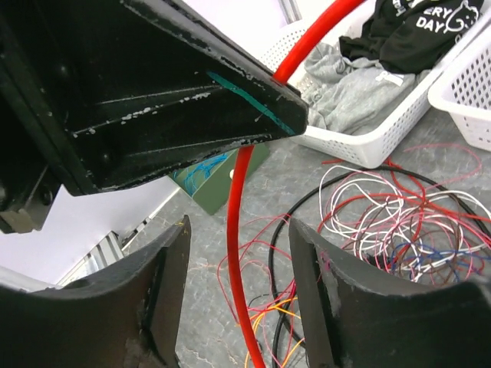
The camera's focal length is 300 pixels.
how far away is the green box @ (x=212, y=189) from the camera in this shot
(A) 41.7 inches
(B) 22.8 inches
B
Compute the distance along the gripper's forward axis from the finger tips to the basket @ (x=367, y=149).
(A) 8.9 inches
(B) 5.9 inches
A
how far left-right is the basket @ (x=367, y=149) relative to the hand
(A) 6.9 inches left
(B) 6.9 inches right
B
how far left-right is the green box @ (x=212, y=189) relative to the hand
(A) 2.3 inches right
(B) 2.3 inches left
B
